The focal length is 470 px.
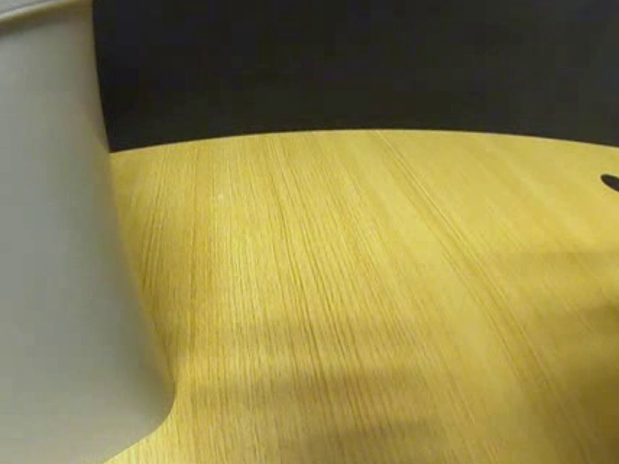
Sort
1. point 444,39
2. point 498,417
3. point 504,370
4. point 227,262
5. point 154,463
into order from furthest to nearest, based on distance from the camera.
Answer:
point 444,39, point 227,262, point 504,370, point 498,417, point 154,463

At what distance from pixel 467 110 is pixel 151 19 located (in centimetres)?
44.1

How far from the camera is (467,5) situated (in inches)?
19.16

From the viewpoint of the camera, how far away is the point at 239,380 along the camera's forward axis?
307 mm

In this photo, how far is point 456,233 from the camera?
45.3 cm

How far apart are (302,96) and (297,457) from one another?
48.9cm

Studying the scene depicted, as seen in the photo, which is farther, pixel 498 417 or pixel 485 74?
pixel 485 74

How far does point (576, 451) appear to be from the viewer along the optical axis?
248 millimetres

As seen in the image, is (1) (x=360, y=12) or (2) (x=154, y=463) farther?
(1) (x=360, y=12)

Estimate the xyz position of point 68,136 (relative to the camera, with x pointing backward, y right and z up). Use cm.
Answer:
(-15.7, -9.0, 4.6)

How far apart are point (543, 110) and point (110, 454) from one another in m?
0.73

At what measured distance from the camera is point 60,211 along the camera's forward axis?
0.541 feet

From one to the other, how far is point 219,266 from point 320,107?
0.31 metres

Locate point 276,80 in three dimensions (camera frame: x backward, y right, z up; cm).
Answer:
(-55.7, -4.3, 22.0)

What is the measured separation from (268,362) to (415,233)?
215 millimetres

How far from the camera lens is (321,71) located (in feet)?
1.82

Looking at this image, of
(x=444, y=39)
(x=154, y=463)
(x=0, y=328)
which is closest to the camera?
(x=0, y=328)

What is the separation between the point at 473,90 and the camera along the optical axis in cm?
59.8

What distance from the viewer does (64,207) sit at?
0.17 metres

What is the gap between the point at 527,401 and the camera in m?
0.29

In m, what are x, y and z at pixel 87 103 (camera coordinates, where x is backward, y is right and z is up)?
(-0.163, -0.086, 0.063)

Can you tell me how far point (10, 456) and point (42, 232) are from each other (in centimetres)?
15.5

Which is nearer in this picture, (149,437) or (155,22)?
(149,437)
